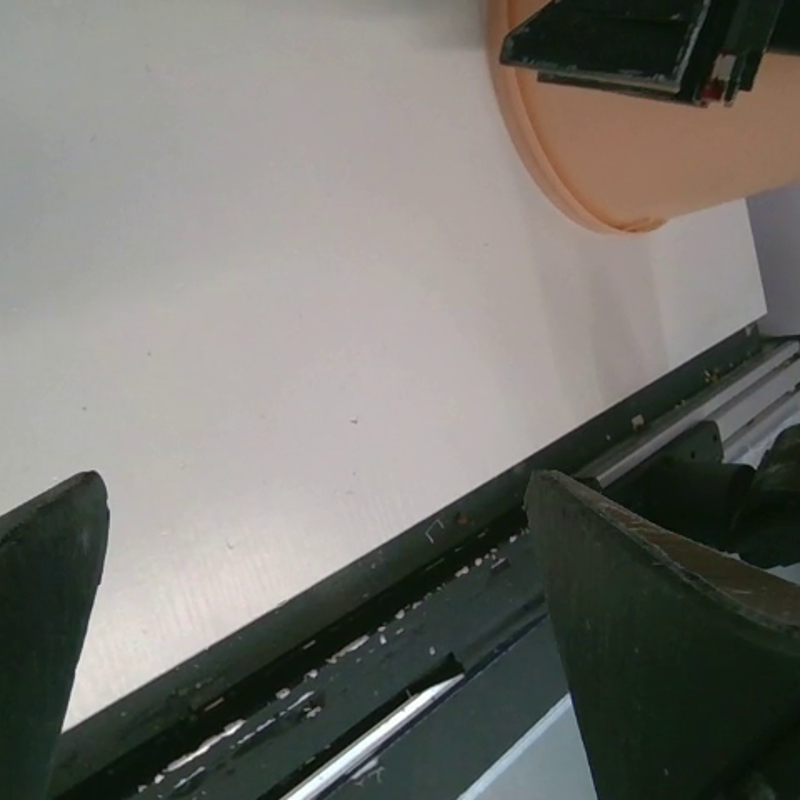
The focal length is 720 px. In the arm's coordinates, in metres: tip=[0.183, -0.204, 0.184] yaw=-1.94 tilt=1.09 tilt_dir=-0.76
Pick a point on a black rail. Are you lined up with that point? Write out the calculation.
Black rail: pixel (399, 592)
Going straight down, the gripper lands at: (61, 475)
Error right in the image ≈ 0.188 m
Error up in the image ≈ -0.069 m
Image right, in the arm's axes = (cos(yaw), sin(yaw)) = (cos(-1.94), sin(-1.94)) = (-0.361, -0.933)
Image up, in the arm's axes = (-sin(yaw), cos(yaw)) = (0.933, -0.361)
Move = error right × image right + error up × image up = 0.188 × (-0.361, -0.933) + (-0.069) × (0.933, -0.361) = (-0.132, -0.150) m
Target = tip + move = (0.183, -0.204) + (-0.132, -0.150) = (0.051, -0.354) m
Length of the move = √((-0.132)² + (-0.150)²) = 0.200 m
Lined up (within 0.02 m)? 0.200 ≥ 0.02, so no
